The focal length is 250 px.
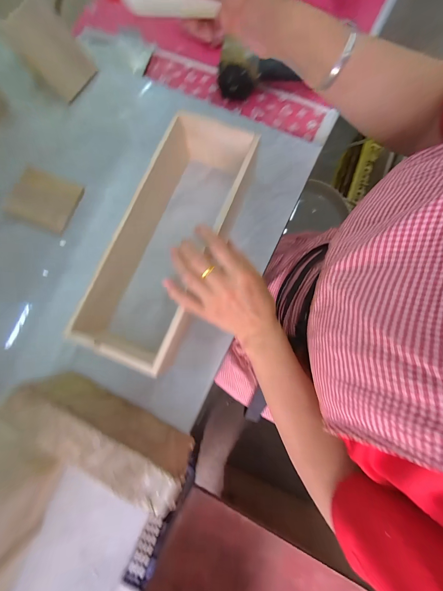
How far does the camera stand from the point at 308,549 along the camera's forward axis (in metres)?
0.541

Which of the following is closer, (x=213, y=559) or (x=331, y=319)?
(x=331, y=319)

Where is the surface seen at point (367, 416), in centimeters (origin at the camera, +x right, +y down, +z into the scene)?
(10.1, 8.4, 17.0)

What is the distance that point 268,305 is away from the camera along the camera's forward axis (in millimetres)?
300

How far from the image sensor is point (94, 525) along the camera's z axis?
350 millimetres

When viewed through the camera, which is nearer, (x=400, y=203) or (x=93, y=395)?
(x=400, y=203)

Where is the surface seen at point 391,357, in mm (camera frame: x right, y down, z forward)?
(111, 40, 162)

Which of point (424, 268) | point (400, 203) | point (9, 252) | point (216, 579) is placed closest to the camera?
point (424, 268)

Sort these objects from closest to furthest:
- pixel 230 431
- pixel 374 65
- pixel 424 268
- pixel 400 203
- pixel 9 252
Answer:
1. pixel 424 268
2. pixel 400 203
3. pixel 374 65
4. pixel 9 252
5. pixel 230 431

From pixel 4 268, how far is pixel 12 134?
241 millimetres

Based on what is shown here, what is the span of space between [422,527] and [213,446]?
3.067ft

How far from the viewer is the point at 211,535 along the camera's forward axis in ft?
1.775

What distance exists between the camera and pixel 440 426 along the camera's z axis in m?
0.134

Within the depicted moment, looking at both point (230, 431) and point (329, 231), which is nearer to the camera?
point (329, 231)

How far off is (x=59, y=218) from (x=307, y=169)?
0.420m

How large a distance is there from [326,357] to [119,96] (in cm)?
55.3

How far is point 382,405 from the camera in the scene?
16.2 centimetres

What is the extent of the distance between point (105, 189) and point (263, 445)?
42.29 inches

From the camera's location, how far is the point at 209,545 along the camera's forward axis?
1.759 feet

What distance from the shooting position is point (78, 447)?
25.7 cm

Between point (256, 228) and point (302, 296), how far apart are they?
136 millimetres

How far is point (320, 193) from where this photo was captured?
2.522 feet

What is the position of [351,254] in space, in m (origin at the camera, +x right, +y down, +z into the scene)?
(0.113, -0.035, 0.213)
